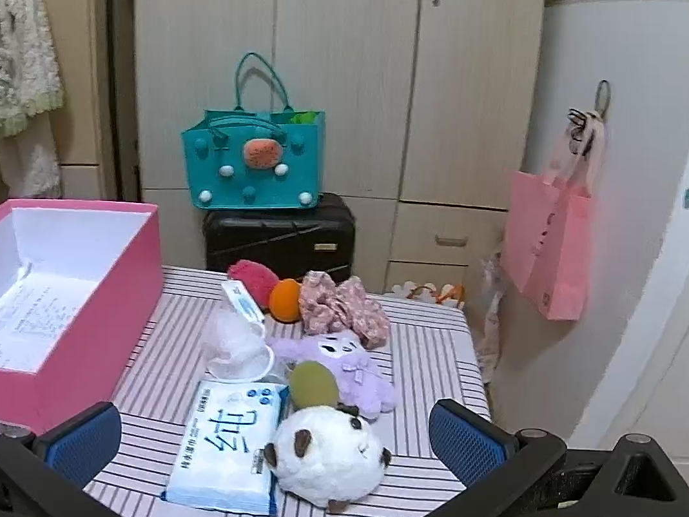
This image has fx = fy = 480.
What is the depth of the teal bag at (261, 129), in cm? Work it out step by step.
Actual size: about 29.6 cm
Endpoints: (183, 131), (324, 129)
Size in the image = sqrt((324 - 183)^2 + (131 - 129)^2) = 141 px
Depth = focal length * actual size / size in the image = 480 * 29.6 / 141 = 100.8 cm
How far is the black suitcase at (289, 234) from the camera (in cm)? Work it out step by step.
Actual size: about 33.6 cm
Endpoints: (203, 228), (354, 239)
Size in the image = sqrt((354 - 203)^2 + (239 - 228)^2) = 151 px
Depth = focal length * actual size / size in the image = 480 * 33.6 / 151 = 106.8 cm
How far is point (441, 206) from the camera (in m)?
1.226
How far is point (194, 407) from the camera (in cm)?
38.1
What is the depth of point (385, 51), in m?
1.013
